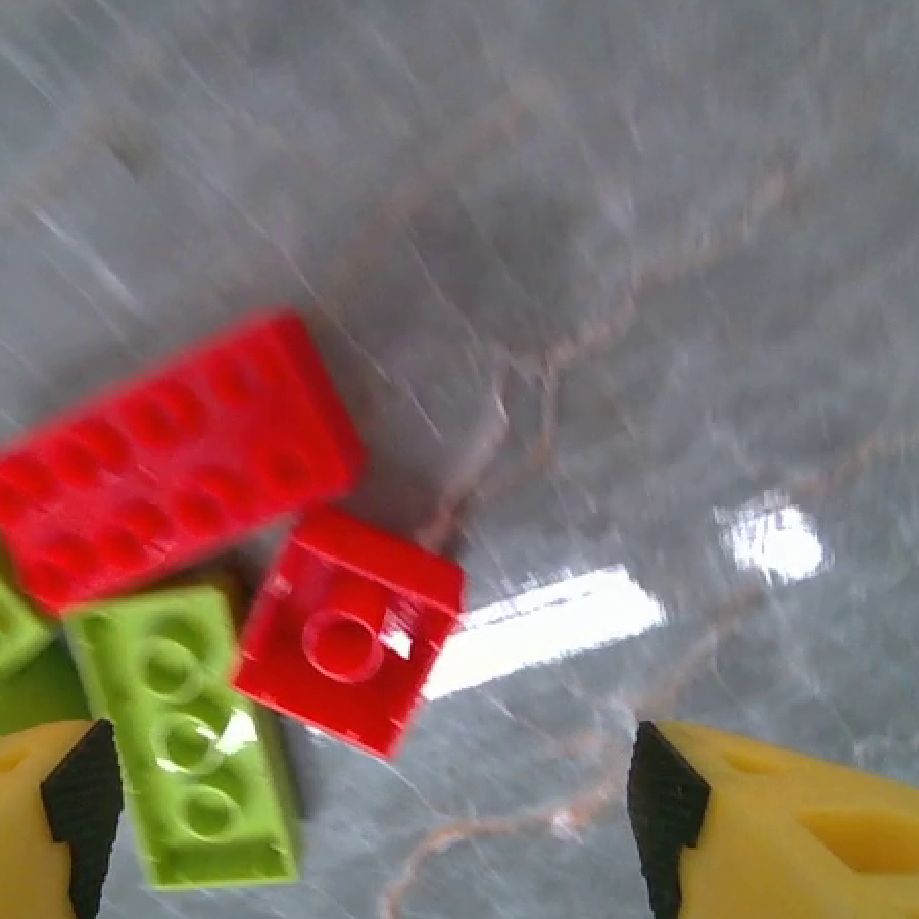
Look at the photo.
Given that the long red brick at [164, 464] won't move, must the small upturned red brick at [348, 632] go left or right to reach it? left
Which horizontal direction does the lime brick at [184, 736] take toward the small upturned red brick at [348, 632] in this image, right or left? right
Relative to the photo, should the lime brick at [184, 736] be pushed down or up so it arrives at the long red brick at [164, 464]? up
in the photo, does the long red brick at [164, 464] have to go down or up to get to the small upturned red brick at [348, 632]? down
